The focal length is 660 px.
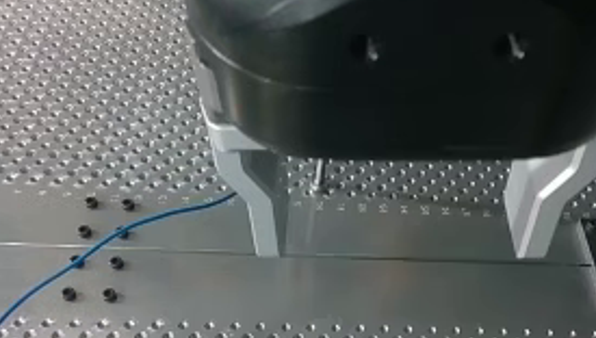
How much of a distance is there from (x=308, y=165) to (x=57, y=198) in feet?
0.735

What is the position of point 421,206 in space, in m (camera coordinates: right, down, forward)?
(0.116, 0.035, 0.610)

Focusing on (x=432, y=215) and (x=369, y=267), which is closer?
(x=369, y=267)

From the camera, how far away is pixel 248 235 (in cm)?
57.5

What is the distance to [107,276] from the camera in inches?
21.28

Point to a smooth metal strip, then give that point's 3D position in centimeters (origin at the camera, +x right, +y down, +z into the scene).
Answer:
(402, 278), at (8.9, 9.4, 55.7)

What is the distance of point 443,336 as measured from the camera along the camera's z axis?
52.3 centimetres

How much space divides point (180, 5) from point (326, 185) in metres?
0.300

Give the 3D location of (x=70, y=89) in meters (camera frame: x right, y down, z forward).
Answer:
(-0.222, -0.077, 0.676)

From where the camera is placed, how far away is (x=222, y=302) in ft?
1.746

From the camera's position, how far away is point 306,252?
56.9 centimetres

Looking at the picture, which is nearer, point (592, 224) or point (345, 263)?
point (345, 263)

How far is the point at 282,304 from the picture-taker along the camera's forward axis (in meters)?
0.533

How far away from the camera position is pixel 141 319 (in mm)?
518

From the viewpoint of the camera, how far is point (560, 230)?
0.603 meters

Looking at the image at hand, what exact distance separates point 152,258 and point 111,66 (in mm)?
244

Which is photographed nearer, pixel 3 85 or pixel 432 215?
pixel 432 215

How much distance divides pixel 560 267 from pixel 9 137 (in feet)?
1.691
